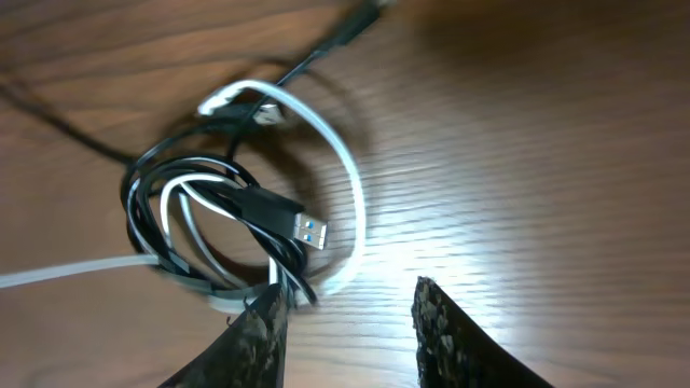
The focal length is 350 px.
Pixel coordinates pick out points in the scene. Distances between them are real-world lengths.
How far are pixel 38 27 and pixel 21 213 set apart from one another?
141 mm

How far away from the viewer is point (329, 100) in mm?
163

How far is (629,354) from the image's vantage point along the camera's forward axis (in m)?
0.163

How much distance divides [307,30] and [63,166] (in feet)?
0.628

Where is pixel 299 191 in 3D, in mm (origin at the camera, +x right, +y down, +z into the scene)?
(-22, -1, 184)

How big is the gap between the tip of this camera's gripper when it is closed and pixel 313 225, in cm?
6.5

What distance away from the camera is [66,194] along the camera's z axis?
23.6cm

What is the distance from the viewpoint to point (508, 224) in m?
0.159

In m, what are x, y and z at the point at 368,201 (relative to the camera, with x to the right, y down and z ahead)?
(0.013, 0.004, 0.175)

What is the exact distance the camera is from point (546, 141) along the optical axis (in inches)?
5.64

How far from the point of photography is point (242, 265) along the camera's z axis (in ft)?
0.696

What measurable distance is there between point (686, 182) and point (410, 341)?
0.469ft

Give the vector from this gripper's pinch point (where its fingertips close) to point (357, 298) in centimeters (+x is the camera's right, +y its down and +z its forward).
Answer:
(0.9, 2.4, 10.1)

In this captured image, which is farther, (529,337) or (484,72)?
(529,337)

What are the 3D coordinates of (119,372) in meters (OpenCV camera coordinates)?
(-0.187, 0.151, 0.291)

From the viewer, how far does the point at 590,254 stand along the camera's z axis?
153 millimetres

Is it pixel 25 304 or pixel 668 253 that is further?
pixel 25 304

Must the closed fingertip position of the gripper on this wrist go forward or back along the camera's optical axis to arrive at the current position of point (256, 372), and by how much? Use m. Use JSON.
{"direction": "back", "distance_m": 0.033}

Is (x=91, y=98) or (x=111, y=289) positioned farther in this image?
(x=111, y=289)

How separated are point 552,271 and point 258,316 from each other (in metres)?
0.144

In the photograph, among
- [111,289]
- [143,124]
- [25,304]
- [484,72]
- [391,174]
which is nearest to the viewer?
[484,72]

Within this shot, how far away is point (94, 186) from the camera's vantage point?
226 millimetres

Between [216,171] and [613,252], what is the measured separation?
0.189 m

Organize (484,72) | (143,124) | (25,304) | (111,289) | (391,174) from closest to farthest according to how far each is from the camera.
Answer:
(484,72) < (391,174) < (143,124) < (111,289) < (25,304)

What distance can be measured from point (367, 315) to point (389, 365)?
0.037 m

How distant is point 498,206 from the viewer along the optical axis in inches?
6.20

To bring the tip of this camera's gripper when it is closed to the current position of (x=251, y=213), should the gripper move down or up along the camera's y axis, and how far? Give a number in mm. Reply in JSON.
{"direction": "up", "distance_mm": 25}
